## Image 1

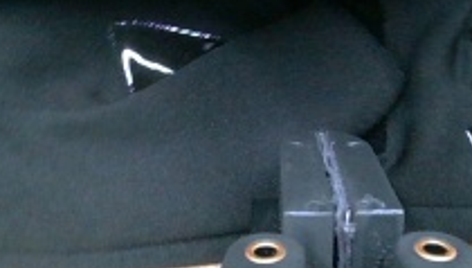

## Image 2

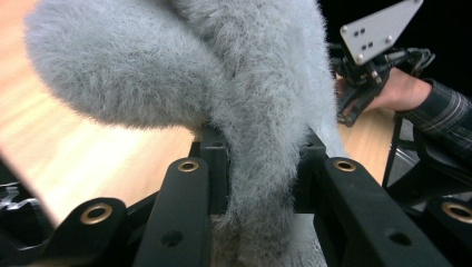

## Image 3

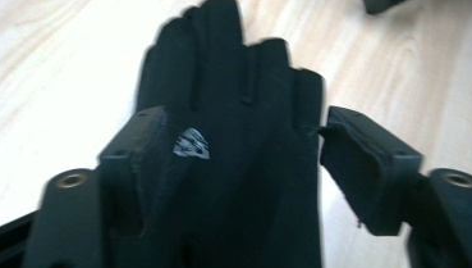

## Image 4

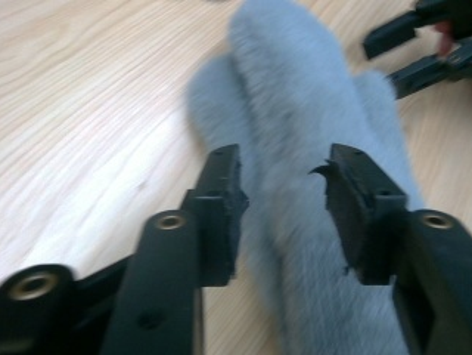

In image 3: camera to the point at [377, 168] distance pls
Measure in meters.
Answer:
0.08m, roughly.
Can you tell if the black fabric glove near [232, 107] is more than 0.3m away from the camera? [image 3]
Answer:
no
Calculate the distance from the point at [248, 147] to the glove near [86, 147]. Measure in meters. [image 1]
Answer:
0.04m
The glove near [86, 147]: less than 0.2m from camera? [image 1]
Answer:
yes
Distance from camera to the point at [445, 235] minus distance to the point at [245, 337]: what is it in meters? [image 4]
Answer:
About -0.10m.
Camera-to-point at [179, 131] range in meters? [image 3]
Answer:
Close to 0.16m.
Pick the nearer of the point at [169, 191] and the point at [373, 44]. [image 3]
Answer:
The point at [169, 191] is nearer.
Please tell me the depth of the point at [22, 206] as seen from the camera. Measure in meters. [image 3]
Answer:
About 0.14m from the camera.
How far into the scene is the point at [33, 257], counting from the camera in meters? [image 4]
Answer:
That's 0.17m.
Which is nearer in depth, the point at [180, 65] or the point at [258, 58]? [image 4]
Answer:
The point at [258, 58] is the nearer one.
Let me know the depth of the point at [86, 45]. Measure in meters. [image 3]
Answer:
0.18m.
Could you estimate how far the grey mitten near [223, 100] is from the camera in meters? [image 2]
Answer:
It's about 0.09m away.
